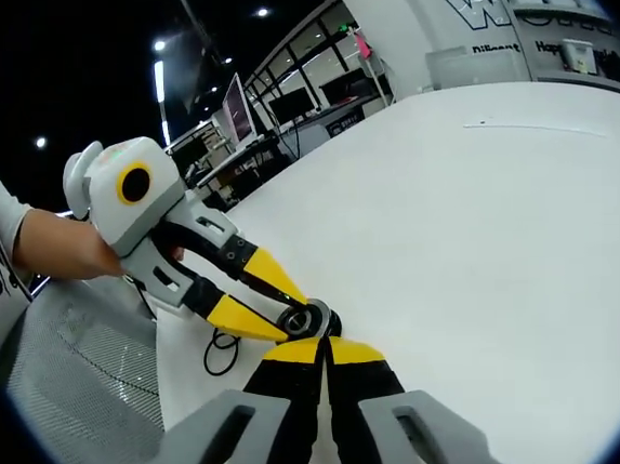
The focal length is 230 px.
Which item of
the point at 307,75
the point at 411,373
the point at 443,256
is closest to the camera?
the point at 411,373

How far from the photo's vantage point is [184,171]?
9.911ft

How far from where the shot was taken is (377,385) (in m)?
0.06

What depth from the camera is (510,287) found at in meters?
0.09

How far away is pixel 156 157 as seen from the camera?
0.408ft

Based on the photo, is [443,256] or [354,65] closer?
[443,256]

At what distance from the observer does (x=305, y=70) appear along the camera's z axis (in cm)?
337.2

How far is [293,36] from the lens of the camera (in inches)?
111.06

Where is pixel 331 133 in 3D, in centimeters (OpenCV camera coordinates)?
(19.7, -92.1, 199.6)

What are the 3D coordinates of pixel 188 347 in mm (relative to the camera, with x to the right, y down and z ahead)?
(-129, 122, 196)

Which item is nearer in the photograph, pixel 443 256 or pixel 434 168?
pixel 443 256

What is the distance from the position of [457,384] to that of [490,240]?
103 millimetres

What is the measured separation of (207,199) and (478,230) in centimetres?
374.2

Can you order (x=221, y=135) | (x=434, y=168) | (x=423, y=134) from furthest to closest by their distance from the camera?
(x=221, y=135) > (x=423, y=134) > (x=434, y=168)

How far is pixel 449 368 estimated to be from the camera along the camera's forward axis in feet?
0.27

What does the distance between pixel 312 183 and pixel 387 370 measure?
370 millimetres

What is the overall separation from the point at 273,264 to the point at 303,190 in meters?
0.27

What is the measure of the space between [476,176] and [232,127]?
91.8 centimetres

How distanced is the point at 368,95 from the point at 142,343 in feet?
8.39

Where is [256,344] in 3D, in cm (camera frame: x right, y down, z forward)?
(-4.2, 8.9, 16.2)

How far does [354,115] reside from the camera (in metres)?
2.01

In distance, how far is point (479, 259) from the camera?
0.398 feet
